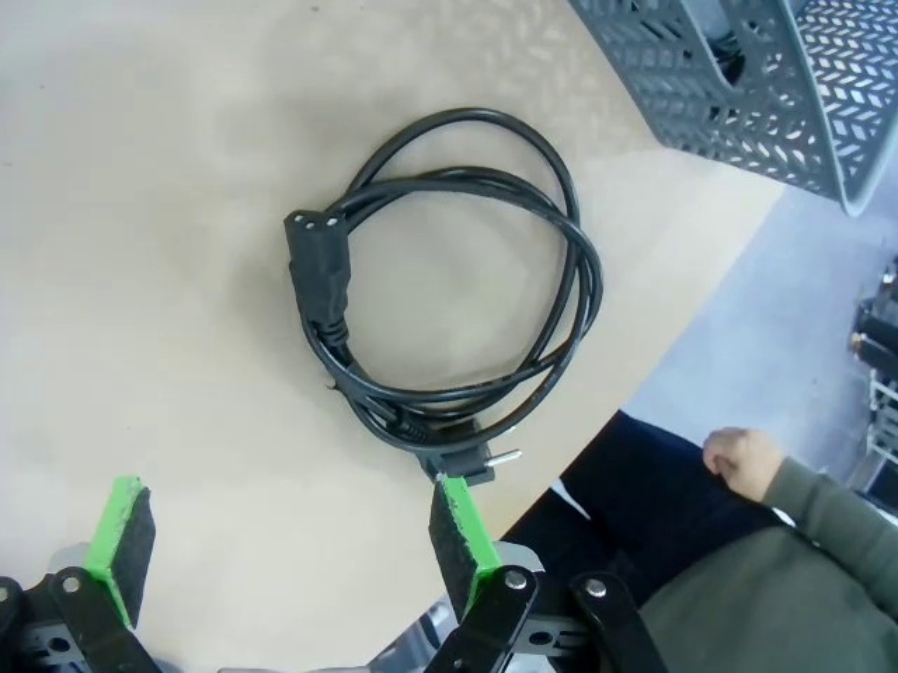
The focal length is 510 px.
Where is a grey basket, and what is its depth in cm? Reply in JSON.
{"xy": [796, 111], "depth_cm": 15.3}
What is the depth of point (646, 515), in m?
0.590
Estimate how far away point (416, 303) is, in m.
0.247
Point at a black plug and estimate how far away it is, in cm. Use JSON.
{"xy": [316, 234], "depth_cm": 17.7}
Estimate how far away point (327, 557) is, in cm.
28.7
